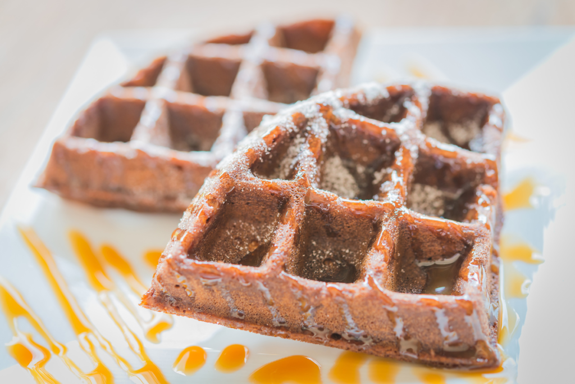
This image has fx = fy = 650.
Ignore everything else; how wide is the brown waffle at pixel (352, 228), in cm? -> Close to 9.2 cm.
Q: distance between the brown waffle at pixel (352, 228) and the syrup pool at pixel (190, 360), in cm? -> My estimate is 5.9 cm.
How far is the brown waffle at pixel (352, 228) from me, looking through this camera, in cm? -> Looks like 17.3 cm.
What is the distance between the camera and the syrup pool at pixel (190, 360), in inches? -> I'd say 7.2 in.
